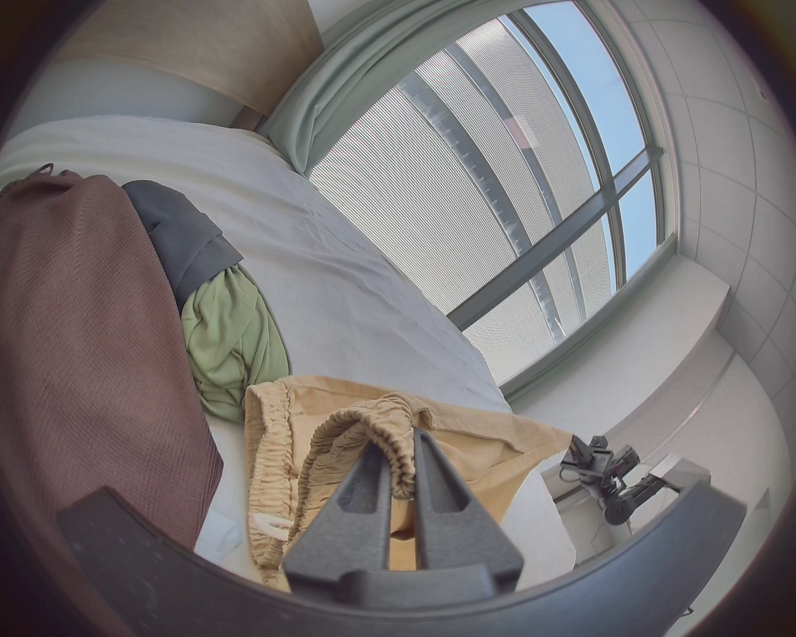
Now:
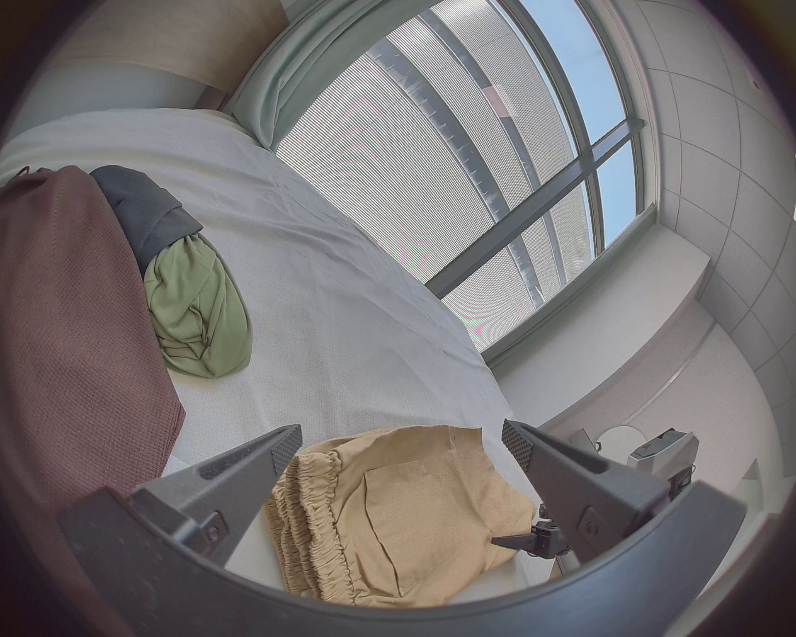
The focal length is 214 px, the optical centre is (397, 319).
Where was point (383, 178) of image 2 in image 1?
[411, 210]
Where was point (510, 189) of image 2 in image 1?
[531, 221]
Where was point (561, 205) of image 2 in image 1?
[582, 237]
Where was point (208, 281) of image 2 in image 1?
[251, 322]
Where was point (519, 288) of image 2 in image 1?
[539, 320]
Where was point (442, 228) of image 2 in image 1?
[467, 261]
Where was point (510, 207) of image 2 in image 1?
[532, 240]
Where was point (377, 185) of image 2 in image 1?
[406, 216]
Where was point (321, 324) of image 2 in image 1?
[355, 364]
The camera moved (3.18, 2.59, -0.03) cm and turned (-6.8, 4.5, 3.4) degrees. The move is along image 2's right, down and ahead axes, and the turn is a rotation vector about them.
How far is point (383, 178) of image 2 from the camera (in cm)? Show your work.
Match in image 1: (411, 210)
Lens distortion: too large to triangulate
Depth by eye: about 99.5 cm
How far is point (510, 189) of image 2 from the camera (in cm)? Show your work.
Match in image 1: (531, 221)
Lens distortion: too large to triangulate
Depth by eye: about 120.0 cm
